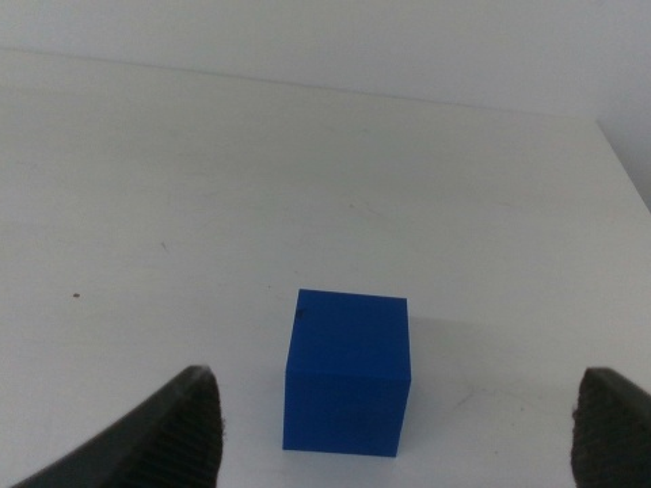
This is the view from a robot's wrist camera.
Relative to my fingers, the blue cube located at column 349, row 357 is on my left.
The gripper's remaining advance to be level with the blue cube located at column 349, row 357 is 114 millimeters.
